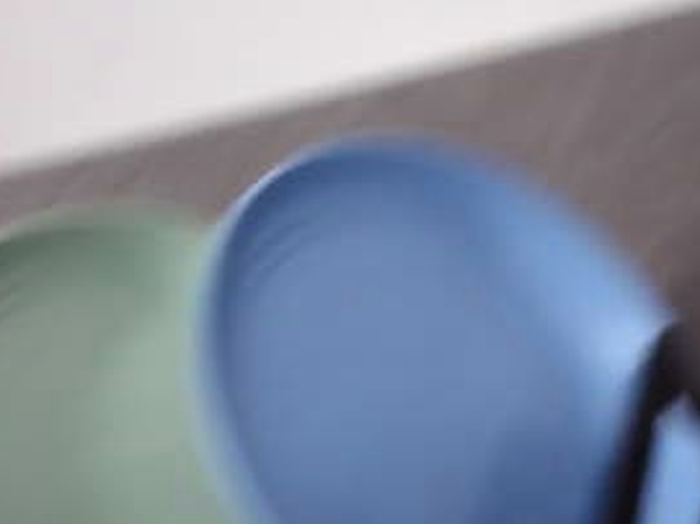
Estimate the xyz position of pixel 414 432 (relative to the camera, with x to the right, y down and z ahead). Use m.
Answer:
(0.020, 0.055, 0.371)

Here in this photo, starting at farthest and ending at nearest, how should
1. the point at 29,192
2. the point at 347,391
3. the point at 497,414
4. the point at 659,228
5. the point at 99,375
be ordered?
the point at 29,192
the point at 659,228
the point at 99,375
the point at 497,414
the point at 347,391

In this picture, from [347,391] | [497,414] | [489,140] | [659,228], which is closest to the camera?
[347,391]

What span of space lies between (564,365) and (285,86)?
51.4 cm

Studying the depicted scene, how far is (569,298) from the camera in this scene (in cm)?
42.5

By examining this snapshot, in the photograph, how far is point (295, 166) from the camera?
1.214 feet

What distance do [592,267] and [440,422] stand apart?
0.09 m

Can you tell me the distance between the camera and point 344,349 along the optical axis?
0.37 meters

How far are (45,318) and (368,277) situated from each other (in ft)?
0.48

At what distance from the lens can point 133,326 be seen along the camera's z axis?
0.49 m

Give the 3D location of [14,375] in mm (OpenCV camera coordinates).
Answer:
(-122, 43, 452)

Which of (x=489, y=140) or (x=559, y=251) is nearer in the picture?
(x=559, y=251)

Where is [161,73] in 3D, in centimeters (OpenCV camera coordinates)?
(-13.9, -14.1, 92.6)

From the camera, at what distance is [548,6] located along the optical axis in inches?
30.45

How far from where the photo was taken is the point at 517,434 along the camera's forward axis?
0.40m

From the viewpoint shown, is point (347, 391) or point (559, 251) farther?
point (559, 251)

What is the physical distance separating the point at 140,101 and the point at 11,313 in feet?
1.67

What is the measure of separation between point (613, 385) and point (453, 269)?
0.240 ft

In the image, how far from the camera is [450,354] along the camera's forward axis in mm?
396

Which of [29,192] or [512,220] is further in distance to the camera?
[29,192]

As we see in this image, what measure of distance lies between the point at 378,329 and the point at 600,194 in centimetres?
25.9

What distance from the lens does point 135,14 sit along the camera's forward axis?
899mm

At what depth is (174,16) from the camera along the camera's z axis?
0.89 meters
